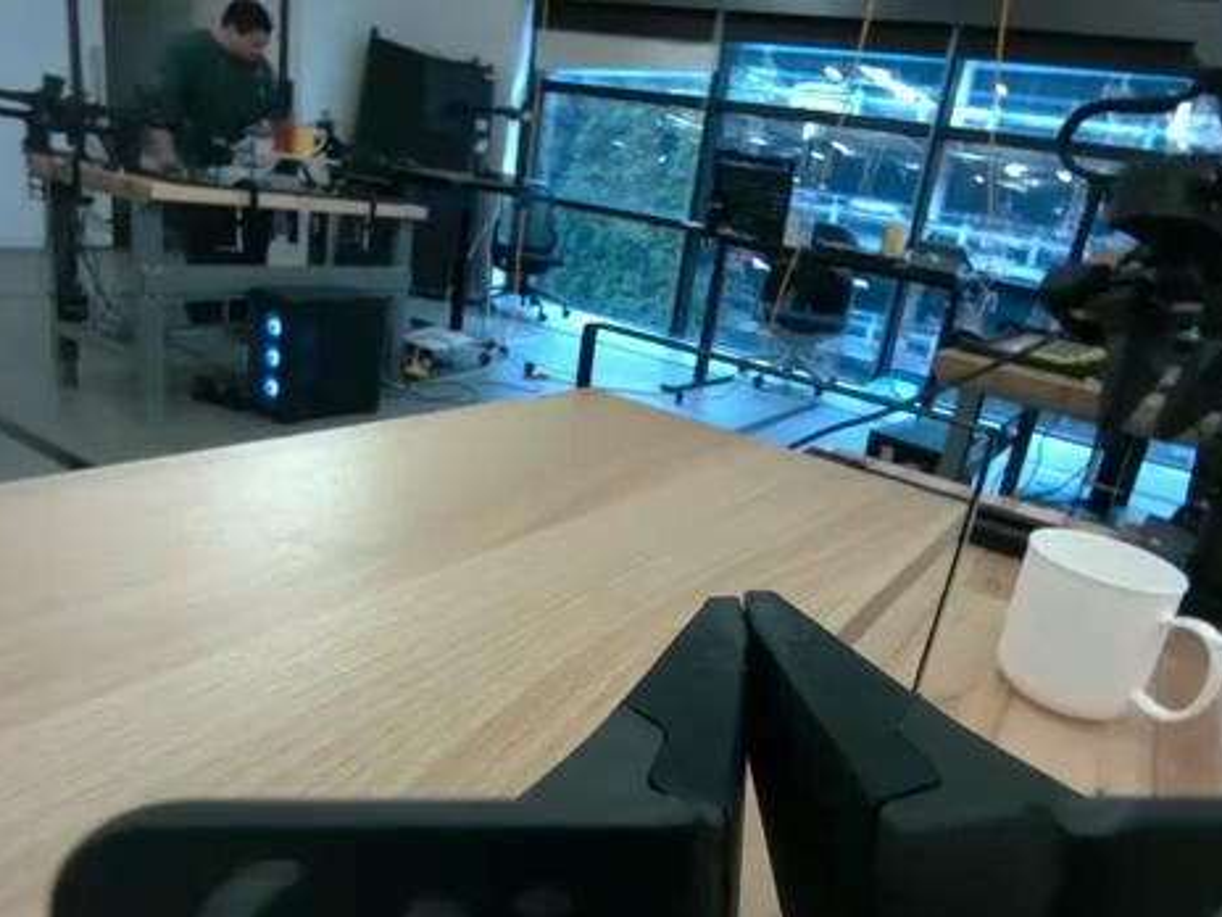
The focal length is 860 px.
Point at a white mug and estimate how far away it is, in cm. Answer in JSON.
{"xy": [1099, 591], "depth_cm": 46.9}
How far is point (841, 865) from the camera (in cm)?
6.7
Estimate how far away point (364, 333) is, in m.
3.170
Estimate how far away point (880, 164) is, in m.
4.342
